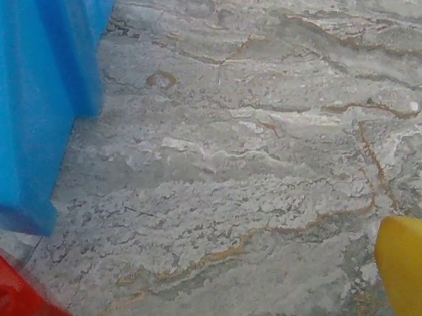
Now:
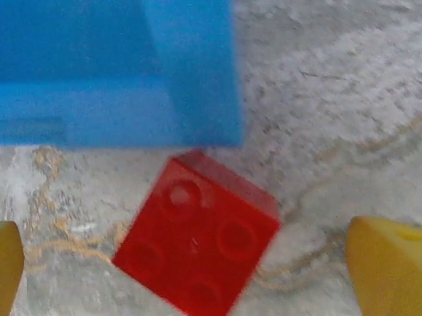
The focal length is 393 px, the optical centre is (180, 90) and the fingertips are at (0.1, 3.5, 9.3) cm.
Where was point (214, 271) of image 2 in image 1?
out of view
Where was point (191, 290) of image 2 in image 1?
out of view
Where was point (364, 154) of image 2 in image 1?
[159, 284]
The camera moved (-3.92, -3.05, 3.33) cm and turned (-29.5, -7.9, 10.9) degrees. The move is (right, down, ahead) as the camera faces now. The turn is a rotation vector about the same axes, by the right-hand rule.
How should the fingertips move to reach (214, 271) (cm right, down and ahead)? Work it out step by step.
Same point in image 1: out of view, so can't triangulate
Depth ≈ 9.3 cm
Right of the camera = (x - centre x) × depth / focal length = (214 - 180) × 9.3 / 393 = 0.8 cm
Down from the camera = (y - centre y) × depth / focal length = (271 - 90) × 9.3 / 393 = 4.3 cm
Offset = (right, down, depth) - fingertips = (0.8, 4.3, 9.3) - (0.1, 3.5, 9.3) = (0.7, 0.8, 0.0) cm
If I closed now, would that point be between the fingertips? yes
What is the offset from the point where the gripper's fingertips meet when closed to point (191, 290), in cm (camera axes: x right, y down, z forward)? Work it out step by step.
Same point in image 1: out of view, so can't triangulate
Depth ≈ 9.5 cm
Right of the camera = (x - centre x) × depth / focal length = (191 - 180) × 9.5 / 393 = 0.3 cm
Down from the camera = (y - centre y) × depth / focal length = (290 - 90) × 9.5 / 393 = 4.8 cm
Offset = (right, down, depth) - fingertips = (0.3, 4.8, 9.5) - (0.1, 3.5, 9.3) = (0.2, 1.3, 0.2) cm
If I closed now, would that point be between the fingertips? maybe
